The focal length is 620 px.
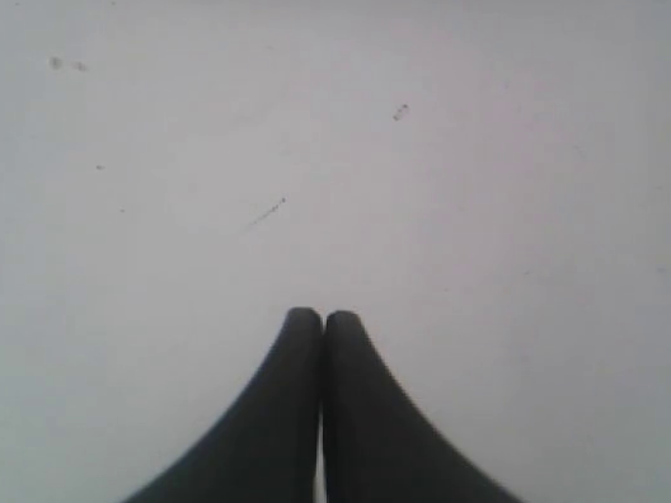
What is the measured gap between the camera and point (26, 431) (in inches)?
9.42

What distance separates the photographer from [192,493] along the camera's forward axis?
0.231 ft

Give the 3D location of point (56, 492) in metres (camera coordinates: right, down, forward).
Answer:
(-0.102, 0.088, 0.235)

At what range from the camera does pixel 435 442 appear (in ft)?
0.270

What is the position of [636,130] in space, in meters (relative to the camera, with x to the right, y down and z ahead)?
(0.123, -0.050, 0.258)

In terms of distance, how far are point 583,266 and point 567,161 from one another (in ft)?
0.141

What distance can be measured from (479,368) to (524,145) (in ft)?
0.304

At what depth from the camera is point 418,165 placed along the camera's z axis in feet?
0.842

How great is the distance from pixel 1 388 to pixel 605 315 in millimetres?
232

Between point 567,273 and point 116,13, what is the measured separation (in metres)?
0.220

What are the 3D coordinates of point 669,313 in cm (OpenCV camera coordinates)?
(12.7, 2.3, 24.4)

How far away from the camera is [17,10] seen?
273mm

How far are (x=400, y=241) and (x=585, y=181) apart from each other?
0.079 m

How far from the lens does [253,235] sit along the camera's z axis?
252mm

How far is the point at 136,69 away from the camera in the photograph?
0.876ft

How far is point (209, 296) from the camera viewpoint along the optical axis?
248 mm

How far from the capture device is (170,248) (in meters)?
0.252

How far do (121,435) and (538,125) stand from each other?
0.672ft
